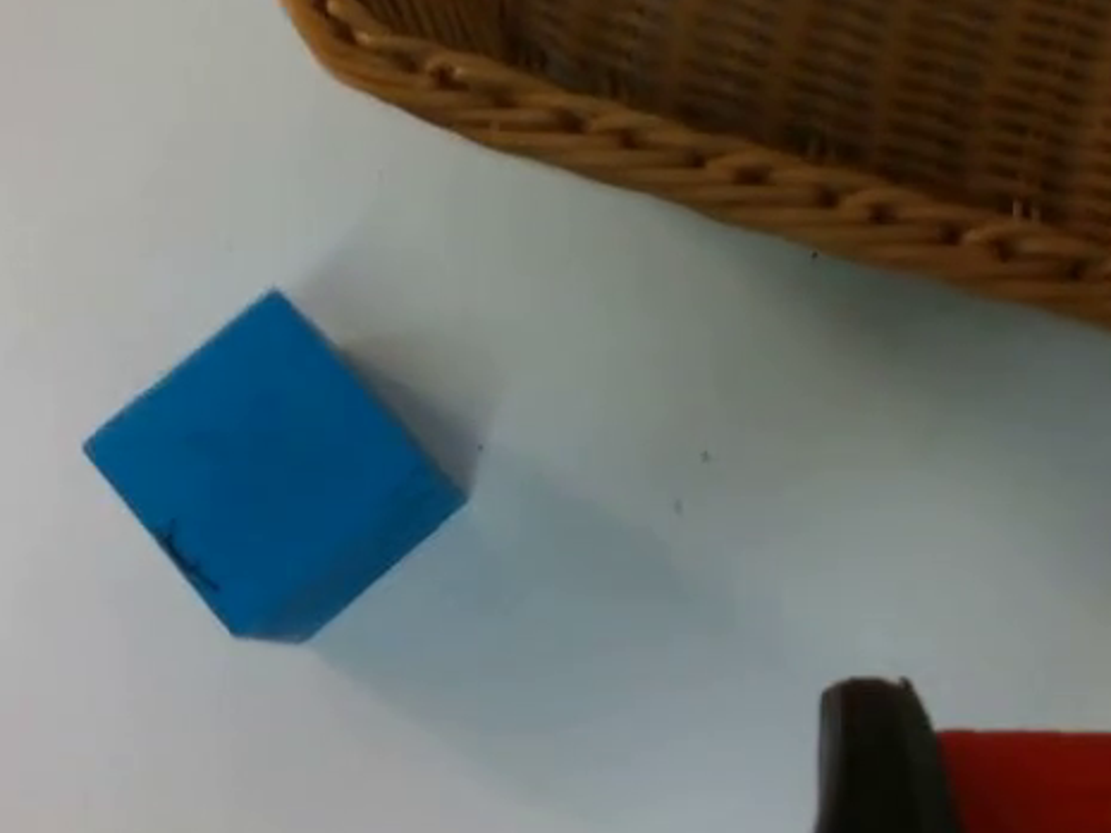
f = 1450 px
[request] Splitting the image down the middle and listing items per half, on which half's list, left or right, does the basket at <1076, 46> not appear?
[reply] left
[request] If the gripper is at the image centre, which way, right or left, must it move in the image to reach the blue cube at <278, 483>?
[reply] left
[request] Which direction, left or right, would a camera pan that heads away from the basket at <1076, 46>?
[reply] left
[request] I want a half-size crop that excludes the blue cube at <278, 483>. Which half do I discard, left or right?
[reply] left
